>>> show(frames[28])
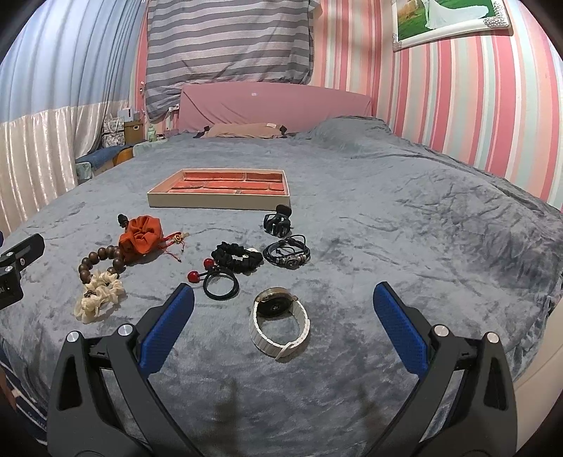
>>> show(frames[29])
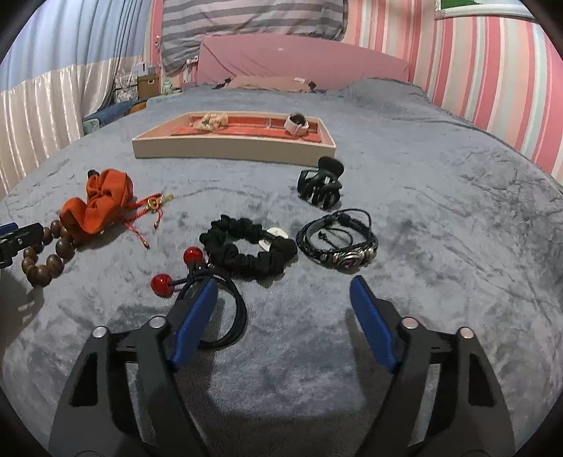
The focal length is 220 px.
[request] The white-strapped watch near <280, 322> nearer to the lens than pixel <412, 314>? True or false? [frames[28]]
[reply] false
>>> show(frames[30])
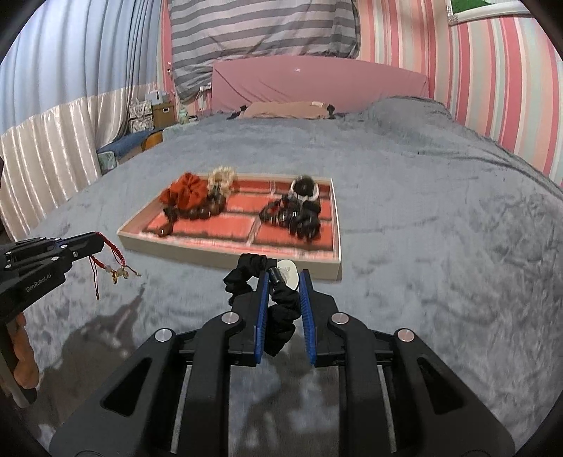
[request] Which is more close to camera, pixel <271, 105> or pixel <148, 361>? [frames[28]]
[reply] pixel <148, 361>
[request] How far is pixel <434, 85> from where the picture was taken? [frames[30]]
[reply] 1266 mm
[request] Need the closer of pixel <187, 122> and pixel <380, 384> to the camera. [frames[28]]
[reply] pixel <380, 384>
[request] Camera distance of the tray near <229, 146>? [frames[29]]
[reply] 287 mm
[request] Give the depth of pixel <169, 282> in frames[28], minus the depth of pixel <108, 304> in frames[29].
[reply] 144 mm
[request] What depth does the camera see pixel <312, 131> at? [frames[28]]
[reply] 1839 mm
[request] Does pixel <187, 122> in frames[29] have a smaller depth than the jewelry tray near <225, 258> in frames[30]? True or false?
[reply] false
